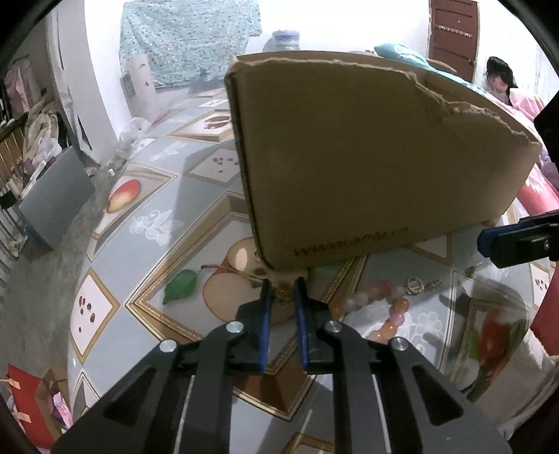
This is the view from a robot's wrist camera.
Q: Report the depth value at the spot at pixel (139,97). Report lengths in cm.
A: The spot at pixel (139,97) sits about 128.7cm away.
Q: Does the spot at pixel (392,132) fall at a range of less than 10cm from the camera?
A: Yes
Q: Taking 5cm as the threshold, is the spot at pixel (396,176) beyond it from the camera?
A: Yes
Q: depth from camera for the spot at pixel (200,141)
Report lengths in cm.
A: I'd estimate 26.7cm.
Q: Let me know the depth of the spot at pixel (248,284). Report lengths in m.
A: About 0.135m from the camera.
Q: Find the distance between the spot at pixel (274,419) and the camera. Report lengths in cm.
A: The camera is 8.2cm from the spot at pixel (274,419).
